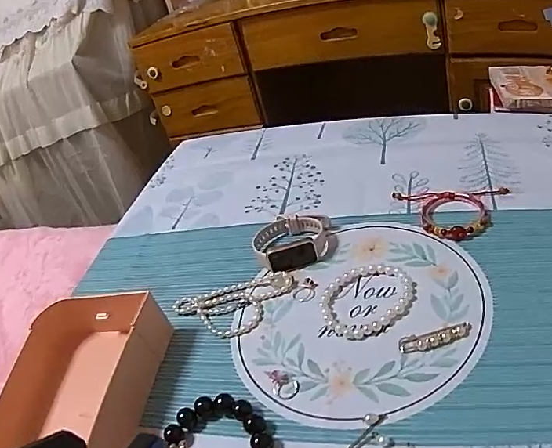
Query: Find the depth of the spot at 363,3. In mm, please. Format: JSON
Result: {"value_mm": 1016}
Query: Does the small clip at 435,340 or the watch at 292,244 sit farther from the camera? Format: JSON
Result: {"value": "watch"}
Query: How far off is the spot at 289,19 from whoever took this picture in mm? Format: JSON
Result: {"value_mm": 1101}
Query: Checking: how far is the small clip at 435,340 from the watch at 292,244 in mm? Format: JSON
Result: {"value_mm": 150}
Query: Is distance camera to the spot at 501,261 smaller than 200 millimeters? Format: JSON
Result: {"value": false}
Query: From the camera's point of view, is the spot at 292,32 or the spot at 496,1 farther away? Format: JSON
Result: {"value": "spot at 292,32"}
